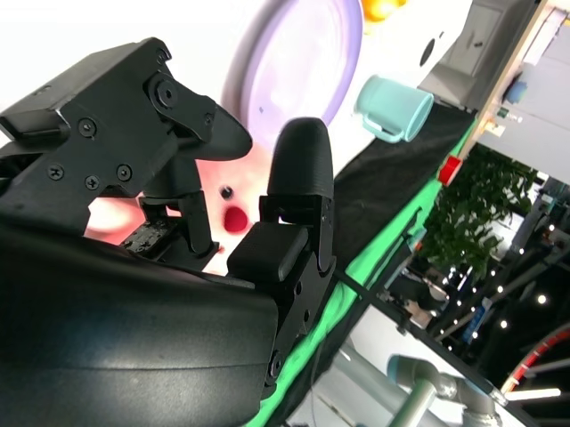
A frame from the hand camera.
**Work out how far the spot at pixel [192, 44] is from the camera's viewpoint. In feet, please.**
0.8 ft

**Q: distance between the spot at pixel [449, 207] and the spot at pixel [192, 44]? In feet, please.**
11.8 ft

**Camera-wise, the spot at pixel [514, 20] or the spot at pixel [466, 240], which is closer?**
The spot at pixel [514, 20]

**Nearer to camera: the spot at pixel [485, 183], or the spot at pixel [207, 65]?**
The spot at pixel [207, 65]

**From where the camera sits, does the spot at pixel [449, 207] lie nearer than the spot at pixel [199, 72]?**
Nope

